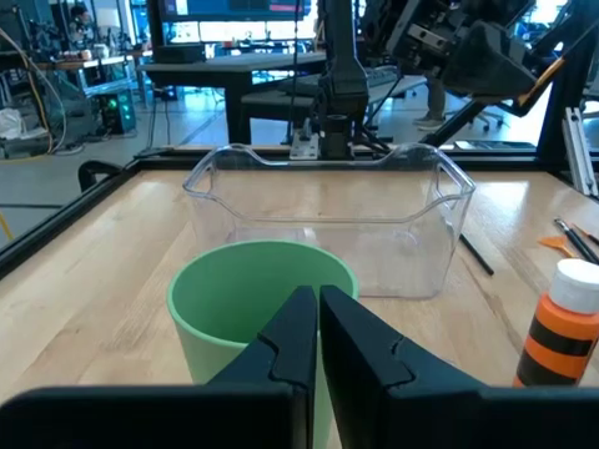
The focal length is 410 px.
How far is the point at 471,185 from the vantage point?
0.340 metres

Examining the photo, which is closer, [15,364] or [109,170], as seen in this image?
[15,364]

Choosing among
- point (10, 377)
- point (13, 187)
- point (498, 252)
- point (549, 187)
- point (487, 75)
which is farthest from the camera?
point (13, 187)

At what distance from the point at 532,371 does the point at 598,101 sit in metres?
5.317

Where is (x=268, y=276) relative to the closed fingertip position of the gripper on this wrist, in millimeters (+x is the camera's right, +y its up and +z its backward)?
(-17, -2, -66)

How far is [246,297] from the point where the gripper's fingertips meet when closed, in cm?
7.3

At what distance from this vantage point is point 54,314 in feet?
1.180

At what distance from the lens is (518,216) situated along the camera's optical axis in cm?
55.7

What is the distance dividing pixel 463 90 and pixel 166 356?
0.355 meters

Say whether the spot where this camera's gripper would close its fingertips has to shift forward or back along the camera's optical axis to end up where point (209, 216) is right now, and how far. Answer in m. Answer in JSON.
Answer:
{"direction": "forward", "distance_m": 0.249}

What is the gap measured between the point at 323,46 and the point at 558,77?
1.240ft

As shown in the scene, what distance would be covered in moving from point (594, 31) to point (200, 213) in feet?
2.130

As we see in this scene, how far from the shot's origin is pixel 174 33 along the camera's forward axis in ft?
4.025

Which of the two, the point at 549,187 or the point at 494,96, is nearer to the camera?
the point at 494,96

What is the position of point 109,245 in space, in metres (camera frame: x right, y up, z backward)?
(-0.235, -0.025, -0.483)

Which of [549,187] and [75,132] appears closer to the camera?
[549,187]

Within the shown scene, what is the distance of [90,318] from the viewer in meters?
0.357

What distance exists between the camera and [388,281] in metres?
0.385

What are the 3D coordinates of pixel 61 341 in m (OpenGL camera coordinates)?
(-0.203, -0.099, -0.329)

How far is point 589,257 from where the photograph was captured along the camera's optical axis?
45.2cm

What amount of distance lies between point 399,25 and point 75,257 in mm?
423

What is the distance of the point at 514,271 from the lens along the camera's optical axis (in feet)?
1.424

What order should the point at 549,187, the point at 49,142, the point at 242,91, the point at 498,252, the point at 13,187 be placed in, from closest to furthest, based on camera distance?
the point at 498,252 → the point at 549,187 → the point at 242,91 → the point at 13,187 → the point at 49,142

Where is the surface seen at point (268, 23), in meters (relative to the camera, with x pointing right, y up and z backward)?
(-0.111, 0.716, -1.432)

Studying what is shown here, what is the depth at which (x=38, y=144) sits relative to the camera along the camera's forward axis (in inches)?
155.52

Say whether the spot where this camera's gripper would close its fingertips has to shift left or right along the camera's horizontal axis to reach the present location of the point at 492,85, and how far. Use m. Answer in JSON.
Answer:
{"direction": "right", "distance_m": 0.168}

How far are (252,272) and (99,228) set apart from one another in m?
0.427
